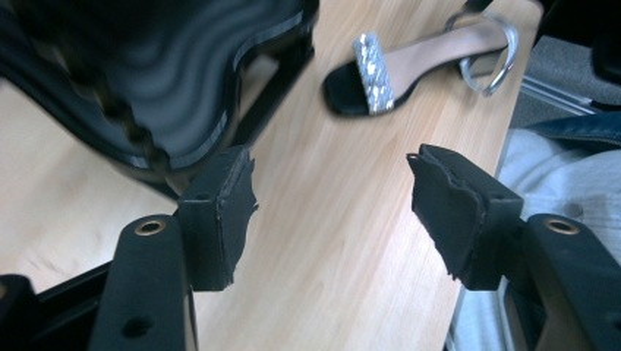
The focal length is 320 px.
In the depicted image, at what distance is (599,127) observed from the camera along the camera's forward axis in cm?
40.6

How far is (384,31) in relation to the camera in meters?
0.46

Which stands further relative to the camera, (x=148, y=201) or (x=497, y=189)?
(x=148, y=201)

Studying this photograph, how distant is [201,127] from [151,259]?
21.7cm

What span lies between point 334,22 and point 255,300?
391 millimetres

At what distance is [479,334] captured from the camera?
333 mm

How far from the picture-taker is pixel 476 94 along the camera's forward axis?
417 millimetres

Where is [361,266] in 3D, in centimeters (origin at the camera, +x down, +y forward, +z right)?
(9.2, 32.2, 5.1)

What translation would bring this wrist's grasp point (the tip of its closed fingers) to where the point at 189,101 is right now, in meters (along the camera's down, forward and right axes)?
(-0.066, 0.162, -0.114)

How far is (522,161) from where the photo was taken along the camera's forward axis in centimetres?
43.1

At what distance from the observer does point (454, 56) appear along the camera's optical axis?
1.276 ft

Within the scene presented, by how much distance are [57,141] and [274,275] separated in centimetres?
30.1

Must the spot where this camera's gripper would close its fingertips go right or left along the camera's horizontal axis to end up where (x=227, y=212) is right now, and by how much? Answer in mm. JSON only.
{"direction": "left", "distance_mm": 31}

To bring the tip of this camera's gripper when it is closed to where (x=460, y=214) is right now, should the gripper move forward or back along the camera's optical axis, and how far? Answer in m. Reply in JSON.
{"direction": "back", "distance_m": 0.029}

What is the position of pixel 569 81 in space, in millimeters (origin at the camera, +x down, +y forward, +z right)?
(-373, 1241, 1017)

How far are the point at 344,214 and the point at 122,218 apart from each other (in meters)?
0.24

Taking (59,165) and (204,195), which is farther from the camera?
(59,165)

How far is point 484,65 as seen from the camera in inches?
16.43

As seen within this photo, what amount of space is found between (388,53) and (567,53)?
4.390ft

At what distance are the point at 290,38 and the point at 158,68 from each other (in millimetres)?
127

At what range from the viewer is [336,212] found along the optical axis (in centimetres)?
34.4

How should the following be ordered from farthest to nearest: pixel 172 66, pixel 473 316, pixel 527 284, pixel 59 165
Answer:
pixel 59 165 > pixel 473 316 > pixel 172 66 > pixel 527 284

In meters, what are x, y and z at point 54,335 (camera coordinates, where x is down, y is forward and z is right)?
(0.031, 0.061, -0.050)

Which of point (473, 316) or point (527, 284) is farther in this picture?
point (473, 316)

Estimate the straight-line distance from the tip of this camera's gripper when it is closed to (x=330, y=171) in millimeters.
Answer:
253

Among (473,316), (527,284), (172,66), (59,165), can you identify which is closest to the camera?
(527,284)

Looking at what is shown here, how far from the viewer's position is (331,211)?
1.132ft
